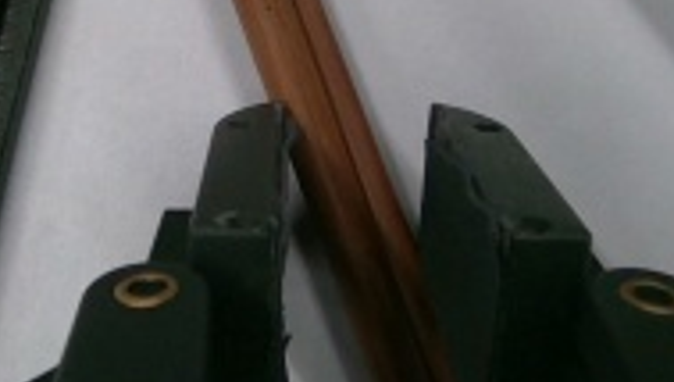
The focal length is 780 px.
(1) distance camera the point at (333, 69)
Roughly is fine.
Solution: approximately 4 inches
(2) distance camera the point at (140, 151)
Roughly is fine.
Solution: approximately 4 inches
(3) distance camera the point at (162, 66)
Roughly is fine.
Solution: approximately 5 inches
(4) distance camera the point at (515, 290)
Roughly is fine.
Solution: approximately 3 inches
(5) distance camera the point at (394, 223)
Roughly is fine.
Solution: approximately 4 inches
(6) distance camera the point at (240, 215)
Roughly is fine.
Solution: approximately 3 inches
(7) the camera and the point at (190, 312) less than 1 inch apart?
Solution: no
